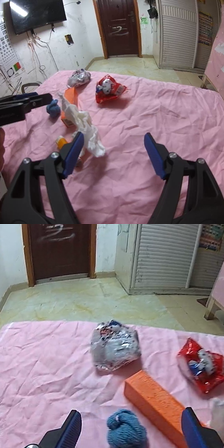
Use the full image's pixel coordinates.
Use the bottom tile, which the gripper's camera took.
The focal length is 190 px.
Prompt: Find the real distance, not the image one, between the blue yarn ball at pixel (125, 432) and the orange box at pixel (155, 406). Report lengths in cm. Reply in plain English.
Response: I get 4 cm.

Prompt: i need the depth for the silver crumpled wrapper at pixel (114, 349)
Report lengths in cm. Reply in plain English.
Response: That's 21 cm.

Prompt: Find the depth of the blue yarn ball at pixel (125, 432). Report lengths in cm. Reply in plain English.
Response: It's roughly 13 cm from the lens.

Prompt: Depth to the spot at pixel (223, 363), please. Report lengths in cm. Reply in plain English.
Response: Estimated at 20 cm.

